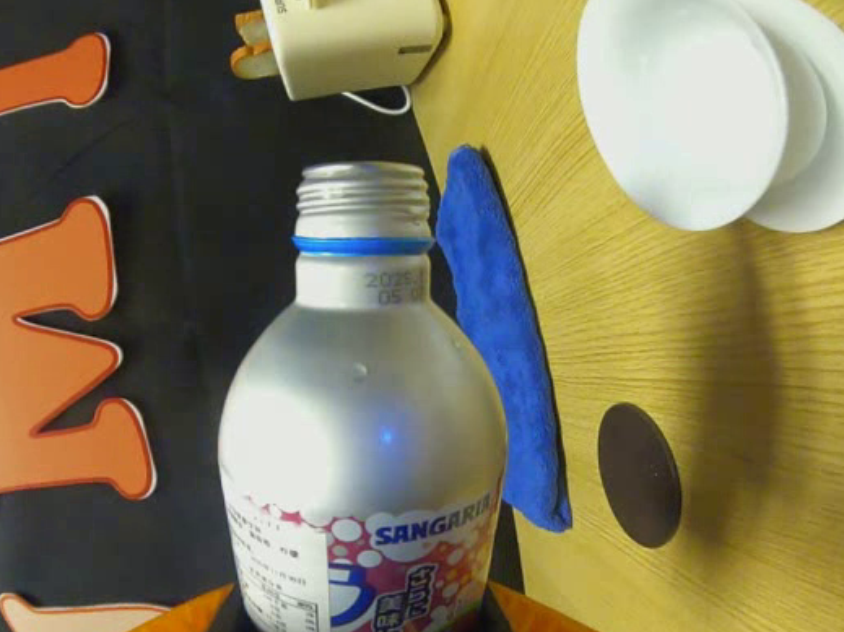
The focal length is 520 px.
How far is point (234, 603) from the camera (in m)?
0.126
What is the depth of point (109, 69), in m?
0.497
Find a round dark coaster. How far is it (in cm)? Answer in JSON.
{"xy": [638, 468], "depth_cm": 25.5}
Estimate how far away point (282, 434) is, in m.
0.091
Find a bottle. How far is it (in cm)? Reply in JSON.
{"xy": [363, 411], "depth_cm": 8.8}
